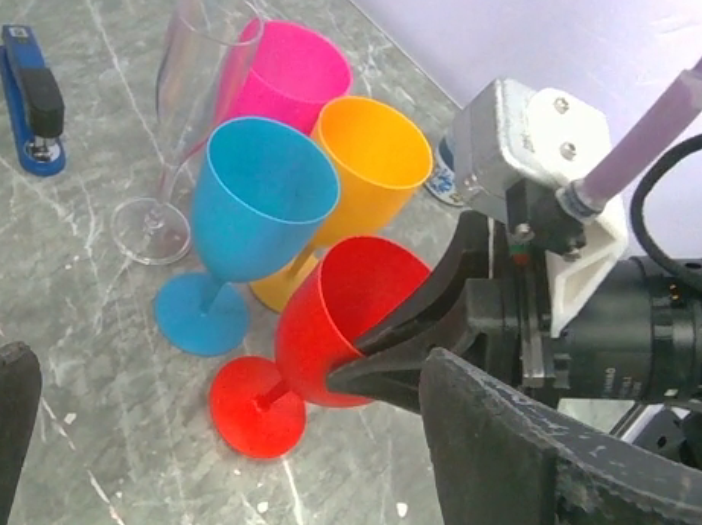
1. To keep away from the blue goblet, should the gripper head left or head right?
Left.
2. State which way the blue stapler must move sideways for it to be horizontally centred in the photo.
Right.
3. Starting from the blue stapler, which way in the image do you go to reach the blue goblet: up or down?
Down.
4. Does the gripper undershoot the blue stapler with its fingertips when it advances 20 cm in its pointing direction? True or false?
True.
